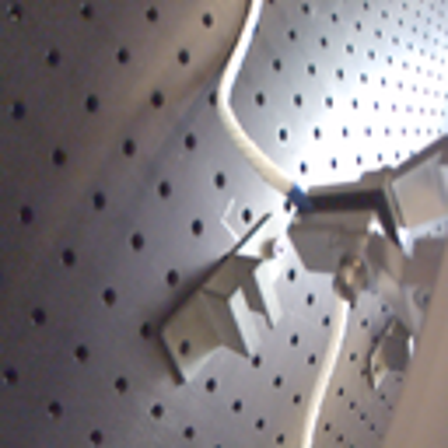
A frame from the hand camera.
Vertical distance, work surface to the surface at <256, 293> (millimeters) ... 25
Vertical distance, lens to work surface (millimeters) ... 171
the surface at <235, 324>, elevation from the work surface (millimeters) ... 27
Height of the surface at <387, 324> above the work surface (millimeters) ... 0
